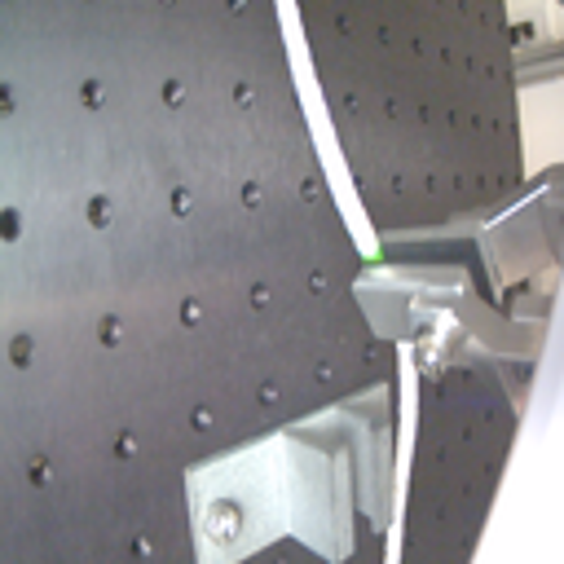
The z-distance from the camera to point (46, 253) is 0.110 metres.
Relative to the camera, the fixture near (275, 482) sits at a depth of 0.151 metres.
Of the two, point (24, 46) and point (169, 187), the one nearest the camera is point (24, 46).
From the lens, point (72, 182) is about 0.114 metres away.
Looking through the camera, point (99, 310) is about 0.119 metres away.
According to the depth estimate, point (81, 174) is 0.116 metres from the camera.
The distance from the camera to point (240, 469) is 0.143 metres.
